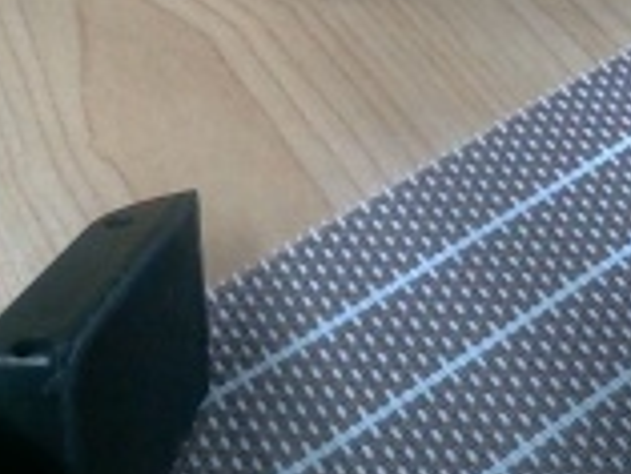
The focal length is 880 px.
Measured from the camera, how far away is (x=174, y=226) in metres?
0.086

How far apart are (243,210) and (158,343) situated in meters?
0.040

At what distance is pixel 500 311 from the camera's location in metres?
0.108

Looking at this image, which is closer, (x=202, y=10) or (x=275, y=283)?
(x=275, y=283)

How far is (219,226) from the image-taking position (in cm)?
11.7

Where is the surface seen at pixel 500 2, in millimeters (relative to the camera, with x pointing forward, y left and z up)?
(131, -29, 36)

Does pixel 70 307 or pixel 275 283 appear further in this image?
pixel 275 283

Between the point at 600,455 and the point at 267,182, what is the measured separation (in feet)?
0.181

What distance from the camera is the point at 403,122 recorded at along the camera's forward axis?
0.402 feet

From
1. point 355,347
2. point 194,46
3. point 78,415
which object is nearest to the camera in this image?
point 78,415

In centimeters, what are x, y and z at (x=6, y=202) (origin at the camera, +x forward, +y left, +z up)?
(12.2, 4.1, 0.5)

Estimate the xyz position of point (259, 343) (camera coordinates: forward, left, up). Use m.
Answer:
(0.109, 0.007, -0.013)

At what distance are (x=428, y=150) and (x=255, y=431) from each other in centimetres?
4.4

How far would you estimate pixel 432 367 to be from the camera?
105 mm

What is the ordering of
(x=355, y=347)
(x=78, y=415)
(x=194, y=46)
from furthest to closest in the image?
(x=194, y=46)
(x=355, y=347)
(x=78, y=415)

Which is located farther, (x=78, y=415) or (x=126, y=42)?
(x=126, y=42)

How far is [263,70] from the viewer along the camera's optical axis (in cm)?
12.9

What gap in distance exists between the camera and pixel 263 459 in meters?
0.102

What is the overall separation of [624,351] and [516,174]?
2.8cm

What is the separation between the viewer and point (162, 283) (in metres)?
0.082

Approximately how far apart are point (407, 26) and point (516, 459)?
6.6cm

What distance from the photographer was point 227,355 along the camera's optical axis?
4.28 inches

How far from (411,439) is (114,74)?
0.226 feet
